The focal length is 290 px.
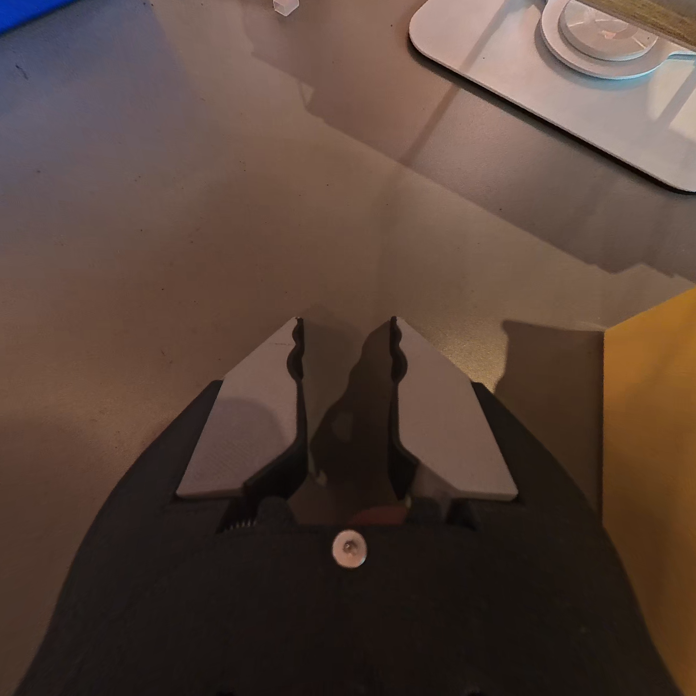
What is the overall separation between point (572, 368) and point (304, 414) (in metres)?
0.146

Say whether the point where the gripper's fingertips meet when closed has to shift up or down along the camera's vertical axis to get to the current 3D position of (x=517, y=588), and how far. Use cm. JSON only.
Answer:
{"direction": "down", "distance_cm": 5.2}

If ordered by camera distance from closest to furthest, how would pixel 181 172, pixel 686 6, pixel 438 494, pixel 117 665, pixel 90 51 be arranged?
pixel 117 665, pixel 438 494, pixel 686 6, pixel 181 172, pixel 90 51

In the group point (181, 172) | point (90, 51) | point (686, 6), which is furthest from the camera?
point (90, 51)

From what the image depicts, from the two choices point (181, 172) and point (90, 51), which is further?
point (90, 51)

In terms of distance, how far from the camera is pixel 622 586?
0.160 ft

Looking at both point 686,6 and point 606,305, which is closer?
point 686,6

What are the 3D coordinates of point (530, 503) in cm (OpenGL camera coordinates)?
(3.8, -3.2, -6.0)

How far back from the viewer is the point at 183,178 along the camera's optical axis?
178mm

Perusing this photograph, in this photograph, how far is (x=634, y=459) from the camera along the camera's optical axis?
11.9 cm

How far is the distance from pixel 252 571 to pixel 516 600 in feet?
0.134

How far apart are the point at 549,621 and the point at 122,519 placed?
0.075 meters

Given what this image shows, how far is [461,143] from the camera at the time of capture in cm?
18.4

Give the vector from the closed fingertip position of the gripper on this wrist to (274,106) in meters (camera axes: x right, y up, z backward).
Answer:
(-0.048, 0.144, -0.039)

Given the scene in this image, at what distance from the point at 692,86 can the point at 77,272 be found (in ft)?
1.296

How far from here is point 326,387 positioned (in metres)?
0.149

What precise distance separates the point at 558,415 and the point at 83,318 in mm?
251

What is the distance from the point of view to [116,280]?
162mm

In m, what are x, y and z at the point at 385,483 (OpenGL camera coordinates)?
(0.017, -0.064, -0.138)

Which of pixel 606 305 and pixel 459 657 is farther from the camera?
pixel 606 305

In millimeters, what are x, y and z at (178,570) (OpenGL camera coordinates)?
(-27, -36, -47)

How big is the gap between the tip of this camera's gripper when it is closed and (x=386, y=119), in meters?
0.141

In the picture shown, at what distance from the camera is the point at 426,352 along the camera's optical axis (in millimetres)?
107

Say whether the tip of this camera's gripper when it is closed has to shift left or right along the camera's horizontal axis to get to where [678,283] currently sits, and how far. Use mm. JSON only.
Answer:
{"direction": "right", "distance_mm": 183}

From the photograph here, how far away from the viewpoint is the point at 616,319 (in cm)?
15.6

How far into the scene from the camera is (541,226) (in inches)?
6.69

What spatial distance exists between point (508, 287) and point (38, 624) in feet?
0.883
